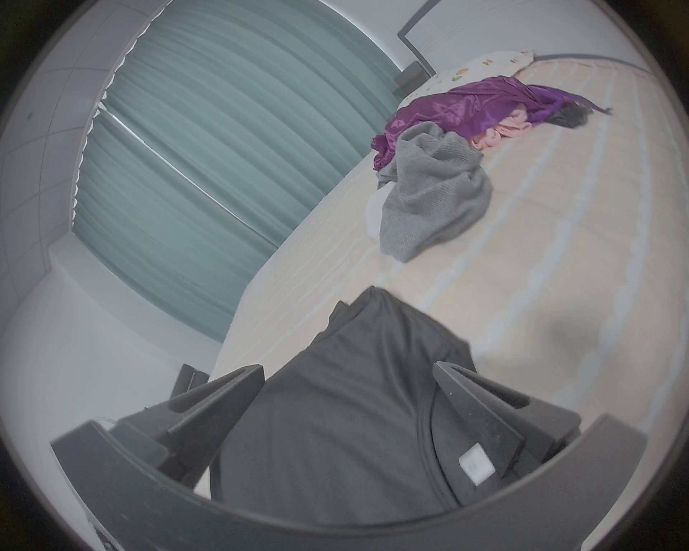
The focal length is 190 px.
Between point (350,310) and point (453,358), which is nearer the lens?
Point (453,358).

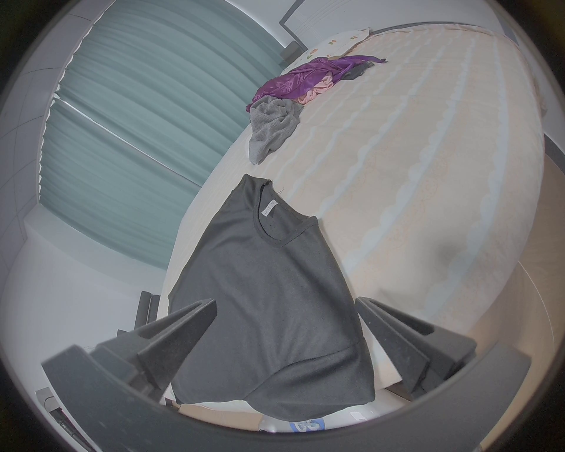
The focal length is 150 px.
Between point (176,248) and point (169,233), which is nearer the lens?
Point (176,248).

